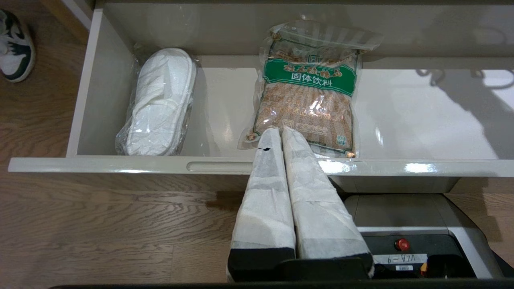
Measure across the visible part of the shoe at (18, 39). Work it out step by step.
Real size ≈ 26.8 cm
Endpoints: (18, 17), (18, 82)
Size in pixels = 82 - 17 = 65 px
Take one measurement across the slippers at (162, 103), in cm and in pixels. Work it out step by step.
Real size ≈ 10.0 cm
Endpoints: (135, 98), (187, 108)
Size in pixels = √((187 - 135)² + (108 - 98)²) = 53 px
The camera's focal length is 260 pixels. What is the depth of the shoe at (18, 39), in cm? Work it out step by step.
Depth = focal length × real size / size in pixels = 260 × 26.8 / 65 = 107.2 cm
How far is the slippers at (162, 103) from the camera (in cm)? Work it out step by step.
Depth = focal length × real size / size in pixels = 260 × 10.0 / 53 = 49.1 cm
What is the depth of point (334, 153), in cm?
51.2
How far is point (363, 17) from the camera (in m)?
0.46
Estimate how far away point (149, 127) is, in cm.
44.2
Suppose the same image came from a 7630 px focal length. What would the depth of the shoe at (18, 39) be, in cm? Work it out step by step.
Depth = focal length × real size / size in pixels = 7630 × 26.8 / 65 = 3145.9 cm
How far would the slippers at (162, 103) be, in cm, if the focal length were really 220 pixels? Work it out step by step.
Depth = focal length × real size / size in pixels = 220 × 10.0 / 53 = 41.5 cm
